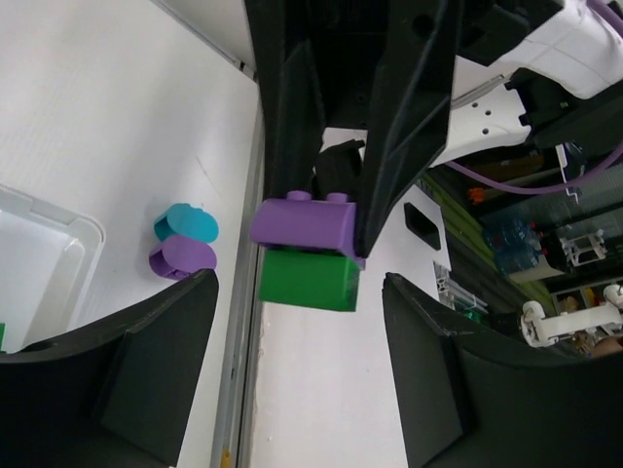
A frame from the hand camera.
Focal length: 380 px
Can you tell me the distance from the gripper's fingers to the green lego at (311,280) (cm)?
1.9 cm
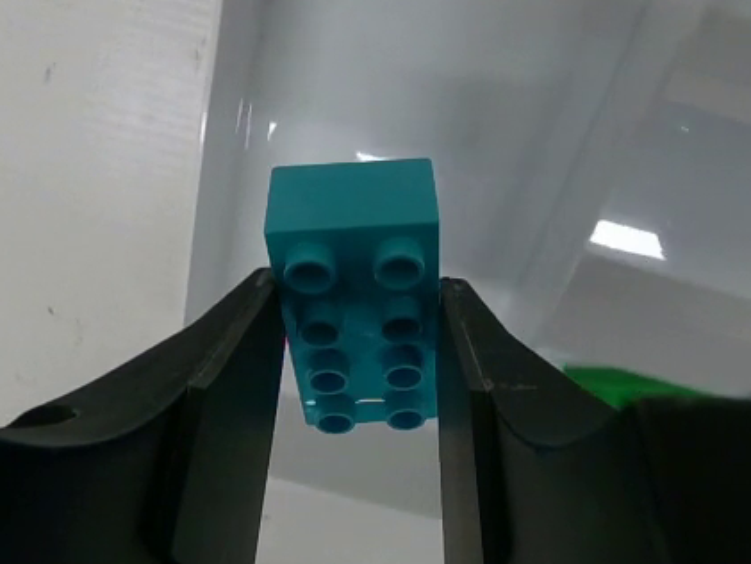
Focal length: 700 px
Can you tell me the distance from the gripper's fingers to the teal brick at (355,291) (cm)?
1.4 cm
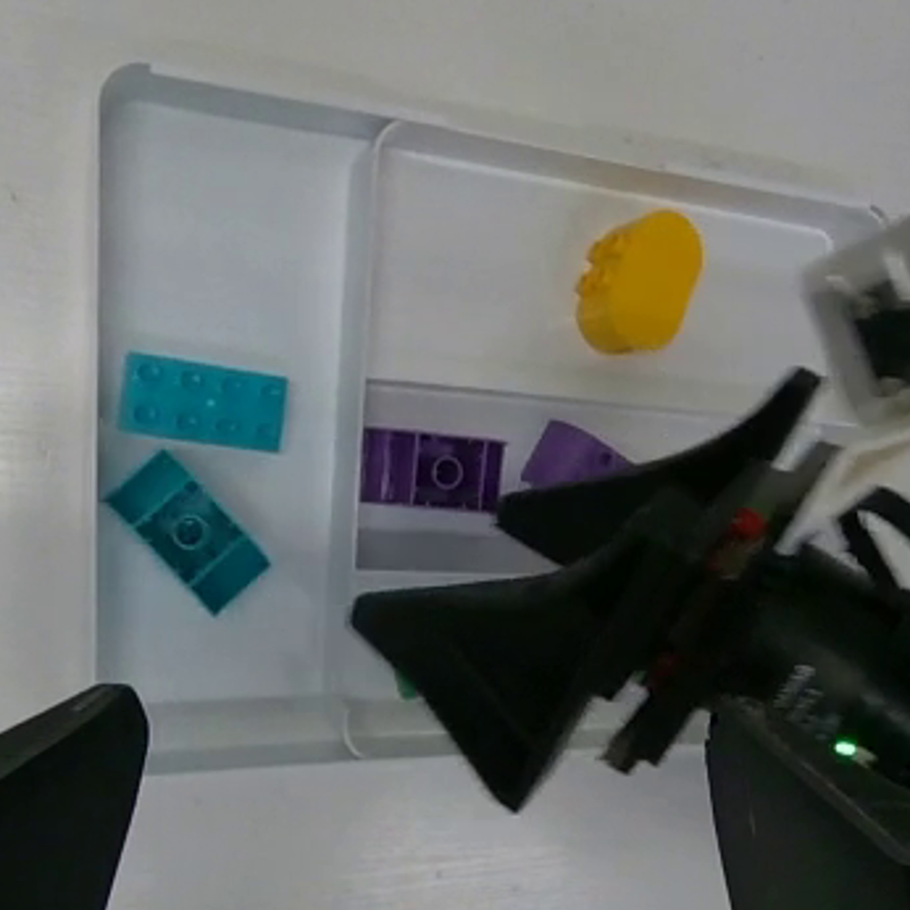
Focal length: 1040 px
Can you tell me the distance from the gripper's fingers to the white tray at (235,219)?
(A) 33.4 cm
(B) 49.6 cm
A
